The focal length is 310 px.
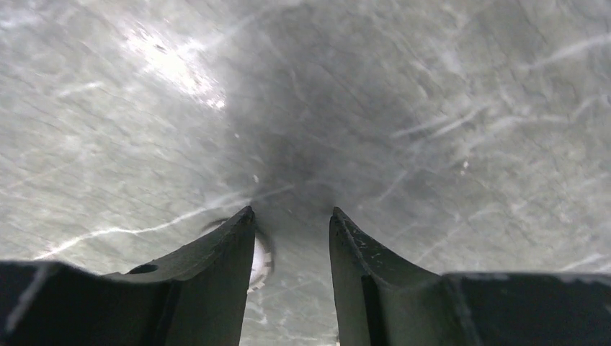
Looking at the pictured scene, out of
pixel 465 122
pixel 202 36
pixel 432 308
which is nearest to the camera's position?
pixel 432 308

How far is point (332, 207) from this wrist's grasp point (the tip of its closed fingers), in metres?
0.020

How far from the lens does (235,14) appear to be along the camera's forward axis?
109 mm

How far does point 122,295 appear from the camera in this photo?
4.2 cm

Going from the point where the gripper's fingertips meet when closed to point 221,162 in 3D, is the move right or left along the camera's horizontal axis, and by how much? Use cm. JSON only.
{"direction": "left", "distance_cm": 3.1}

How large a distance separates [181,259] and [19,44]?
10.3cm

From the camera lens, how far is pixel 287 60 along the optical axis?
0.117 metres

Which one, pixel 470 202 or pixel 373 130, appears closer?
pixel 373 130

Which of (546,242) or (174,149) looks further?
(546,242)

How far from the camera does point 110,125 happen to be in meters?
0.127

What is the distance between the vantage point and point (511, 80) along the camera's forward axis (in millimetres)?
124

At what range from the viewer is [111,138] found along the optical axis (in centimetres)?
13.0

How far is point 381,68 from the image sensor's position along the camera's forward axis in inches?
4.71

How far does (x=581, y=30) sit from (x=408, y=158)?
77 millimetres

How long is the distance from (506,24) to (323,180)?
9.3cm

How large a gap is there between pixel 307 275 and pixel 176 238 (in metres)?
0.073

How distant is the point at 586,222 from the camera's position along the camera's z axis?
0.163 metres

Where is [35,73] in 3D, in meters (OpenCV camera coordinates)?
(-0.101, -0.038, 0.116)

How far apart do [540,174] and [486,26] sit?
3.08 inches

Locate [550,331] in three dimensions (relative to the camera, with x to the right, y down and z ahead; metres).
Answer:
(0.024, 0.016, 0.030)

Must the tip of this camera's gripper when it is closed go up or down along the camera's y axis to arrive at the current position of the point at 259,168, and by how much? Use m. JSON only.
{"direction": "up", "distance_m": 0.020}

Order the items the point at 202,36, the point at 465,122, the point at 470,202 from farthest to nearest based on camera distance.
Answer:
the point at 470,202
the point at 465,122
the point at 202,36

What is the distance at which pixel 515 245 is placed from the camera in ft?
0.557

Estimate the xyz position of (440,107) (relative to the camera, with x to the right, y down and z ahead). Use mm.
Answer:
(56, -28, 128)

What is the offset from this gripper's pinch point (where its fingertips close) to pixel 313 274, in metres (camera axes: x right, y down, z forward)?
(0.011, 0.038, 0.025)

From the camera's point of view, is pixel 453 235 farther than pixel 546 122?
Yes

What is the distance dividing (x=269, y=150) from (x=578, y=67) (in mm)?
129
